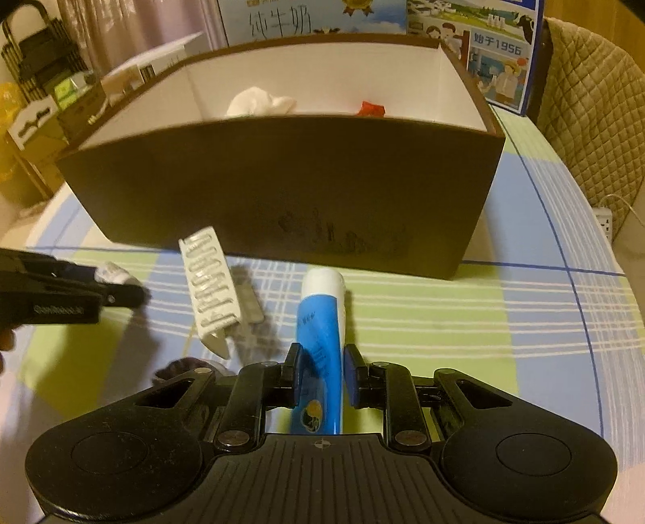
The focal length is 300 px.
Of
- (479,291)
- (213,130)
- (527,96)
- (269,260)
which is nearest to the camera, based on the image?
(213,130)

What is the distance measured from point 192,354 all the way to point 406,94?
0.36 metres

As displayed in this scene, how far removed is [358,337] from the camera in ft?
0.62

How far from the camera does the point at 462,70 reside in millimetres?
174

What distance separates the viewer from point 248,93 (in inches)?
12.11

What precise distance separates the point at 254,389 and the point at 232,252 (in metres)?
0.17

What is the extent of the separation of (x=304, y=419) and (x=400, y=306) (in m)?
0.11

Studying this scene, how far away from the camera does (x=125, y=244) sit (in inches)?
10.57

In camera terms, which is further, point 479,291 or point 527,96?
point 527,96

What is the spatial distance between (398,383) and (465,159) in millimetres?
108

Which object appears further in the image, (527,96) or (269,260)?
(527,96)

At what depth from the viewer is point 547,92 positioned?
36.0 cm

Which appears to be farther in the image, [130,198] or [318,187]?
[130,198]

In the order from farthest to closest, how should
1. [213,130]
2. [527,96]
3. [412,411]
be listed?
[527,96] → [213,130] → [412,411]

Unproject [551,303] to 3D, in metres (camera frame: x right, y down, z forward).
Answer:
(0.178, 0.019, 0.184)

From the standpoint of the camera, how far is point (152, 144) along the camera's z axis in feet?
0.50

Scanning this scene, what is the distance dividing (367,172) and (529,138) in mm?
349

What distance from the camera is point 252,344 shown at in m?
0.20

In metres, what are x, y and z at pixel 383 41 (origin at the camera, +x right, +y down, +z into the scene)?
(0.070, -0.269, 0.258)

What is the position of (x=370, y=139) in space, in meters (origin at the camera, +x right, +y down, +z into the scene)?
(0.023, -0.066, 0.130)

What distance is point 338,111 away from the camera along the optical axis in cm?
35.1

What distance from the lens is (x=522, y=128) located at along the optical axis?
1.082 ft

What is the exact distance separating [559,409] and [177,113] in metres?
0.51
